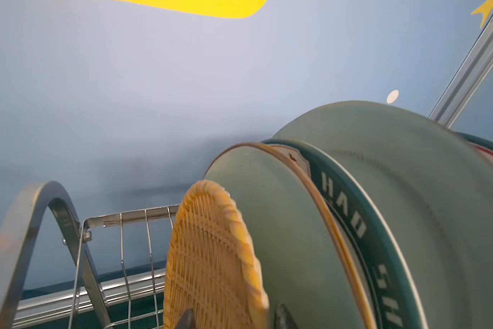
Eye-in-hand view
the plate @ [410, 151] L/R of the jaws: right
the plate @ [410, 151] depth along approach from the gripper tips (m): 0.054
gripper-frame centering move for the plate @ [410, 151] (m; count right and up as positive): [0.092, 0.042]
